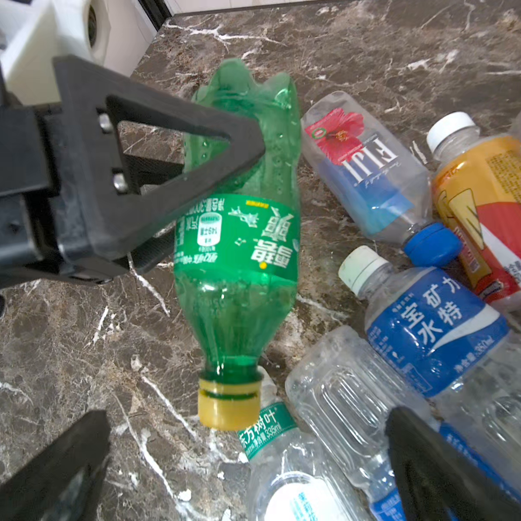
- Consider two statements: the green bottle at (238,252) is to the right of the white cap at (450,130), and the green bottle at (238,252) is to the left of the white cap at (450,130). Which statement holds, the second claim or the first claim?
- the second claim
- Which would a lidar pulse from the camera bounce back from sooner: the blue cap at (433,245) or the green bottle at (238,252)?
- the green bottle
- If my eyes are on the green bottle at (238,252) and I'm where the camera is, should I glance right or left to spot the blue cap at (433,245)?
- right
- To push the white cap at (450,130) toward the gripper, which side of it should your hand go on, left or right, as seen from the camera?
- right
